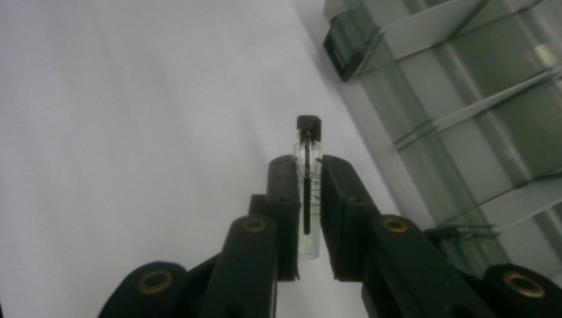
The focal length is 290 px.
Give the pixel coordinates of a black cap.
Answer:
[308,123]

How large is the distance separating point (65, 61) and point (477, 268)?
0.237m

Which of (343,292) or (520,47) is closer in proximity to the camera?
(343,292)

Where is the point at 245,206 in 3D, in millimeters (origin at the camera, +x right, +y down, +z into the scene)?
(-18, 25, 153)

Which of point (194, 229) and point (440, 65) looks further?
point (440, 65)

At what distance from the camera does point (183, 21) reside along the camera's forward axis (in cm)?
17.6

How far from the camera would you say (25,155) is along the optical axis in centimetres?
15.5

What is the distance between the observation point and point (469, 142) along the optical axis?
16.3cm

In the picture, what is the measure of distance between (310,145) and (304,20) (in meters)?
0.122

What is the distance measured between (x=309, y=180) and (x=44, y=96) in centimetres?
16.7

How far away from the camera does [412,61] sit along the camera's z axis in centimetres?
17.3

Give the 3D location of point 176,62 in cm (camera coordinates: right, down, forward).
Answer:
(-6.1, -5.7, 17.0)

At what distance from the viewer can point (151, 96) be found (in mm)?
165

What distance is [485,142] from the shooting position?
164mm

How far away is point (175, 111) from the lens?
0.536 feet

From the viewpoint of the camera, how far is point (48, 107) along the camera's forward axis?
0.161m

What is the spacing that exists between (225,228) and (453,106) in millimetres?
148
